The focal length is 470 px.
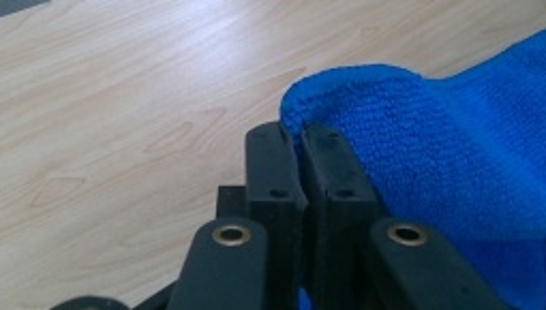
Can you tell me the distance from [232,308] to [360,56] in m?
0.320

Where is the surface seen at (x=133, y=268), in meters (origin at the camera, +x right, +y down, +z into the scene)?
(-0.070, 0.057, 0.230)

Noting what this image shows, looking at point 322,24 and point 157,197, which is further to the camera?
point 322,24

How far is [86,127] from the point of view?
0.938 feet

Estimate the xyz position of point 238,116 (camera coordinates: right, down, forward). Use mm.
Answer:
(-23, -25, 303)

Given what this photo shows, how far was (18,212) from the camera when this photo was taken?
0.244 m

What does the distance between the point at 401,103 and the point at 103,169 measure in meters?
0.208

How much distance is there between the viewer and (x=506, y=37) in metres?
0.386

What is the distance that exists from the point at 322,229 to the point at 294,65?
0.273m

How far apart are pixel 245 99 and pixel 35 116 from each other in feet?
0.448

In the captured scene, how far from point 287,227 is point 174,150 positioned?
21.1 centimetres

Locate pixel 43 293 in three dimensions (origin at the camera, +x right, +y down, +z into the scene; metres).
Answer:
(-0.110, 0.067, 0.218)

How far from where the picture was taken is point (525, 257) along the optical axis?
192mm

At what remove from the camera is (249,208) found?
0.260ft

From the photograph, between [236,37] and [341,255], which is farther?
[236,37]

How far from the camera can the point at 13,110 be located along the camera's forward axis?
290mm

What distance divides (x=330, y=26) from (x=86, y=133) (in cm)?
20.8

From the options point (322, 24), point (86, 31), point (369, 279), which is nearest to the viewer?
point (369, 279)

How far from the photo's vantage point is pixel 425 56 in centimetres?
36.0

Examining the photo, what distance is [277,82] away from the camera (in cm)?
32.8

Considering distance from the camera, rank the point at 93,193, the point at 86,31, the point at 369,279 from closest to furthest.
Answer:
the point at 369,279, the point at 93,193, the point at 86,31

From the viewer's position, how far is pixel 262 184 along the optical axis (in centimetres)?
8.4

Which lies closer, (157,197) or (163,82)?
(157,197)
